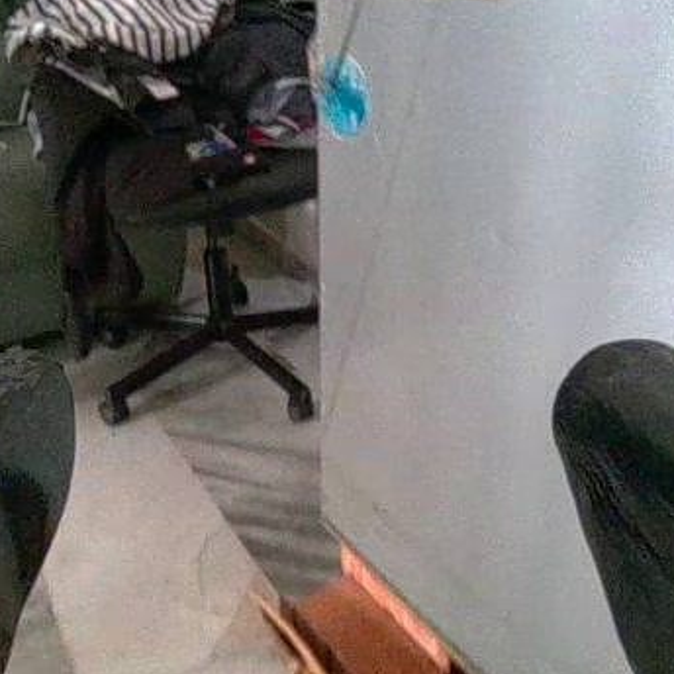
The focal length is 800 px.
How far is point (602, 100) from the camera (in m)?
0.431
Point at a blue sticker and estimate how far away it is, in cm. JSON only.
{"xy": [343, 83], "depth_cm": 62.2}
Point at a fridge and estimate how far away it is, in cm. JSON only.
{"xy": [608, 120], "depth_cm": 43.2}
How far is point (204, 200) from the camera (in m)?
1.177
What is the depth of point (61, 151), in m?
1.156
